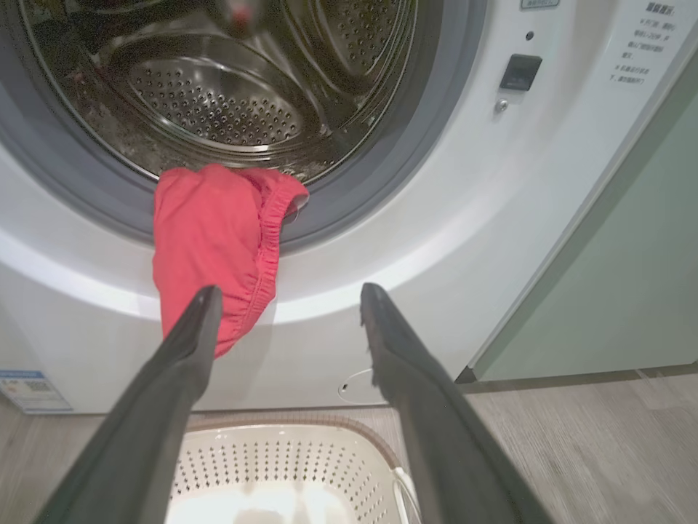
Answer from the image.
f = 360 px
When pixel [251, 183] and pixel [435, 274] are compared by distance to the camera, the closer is pixel [251, 183].
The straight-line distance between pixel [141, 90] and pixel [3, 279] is 15 inches.
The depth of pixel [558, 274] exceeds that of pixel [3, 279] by 5 inches.
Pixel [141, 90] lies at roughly 21 inches from the camera.
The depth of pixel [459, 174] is 12 inches.
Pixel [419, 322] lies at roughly 16 inches from the camera.
